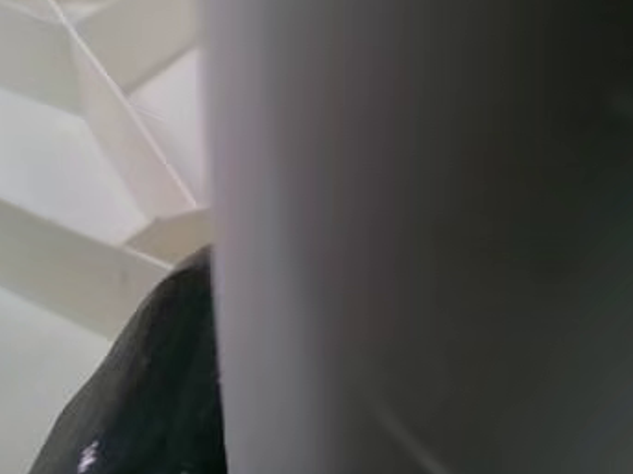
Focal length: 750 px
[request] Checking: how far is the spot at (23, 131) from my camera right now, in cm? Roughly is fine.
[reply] About 23 cm
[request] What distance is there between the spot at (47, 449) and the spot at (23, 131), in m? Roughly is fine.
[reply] About 0.19 m
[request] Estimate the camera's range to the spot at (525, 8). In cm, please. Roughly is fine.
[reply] About 5 cm
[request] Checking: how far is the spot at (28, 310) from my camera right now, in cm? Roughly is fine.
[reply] About 17 cm
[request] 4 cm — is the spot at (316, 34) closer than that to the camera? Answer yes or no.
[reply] No
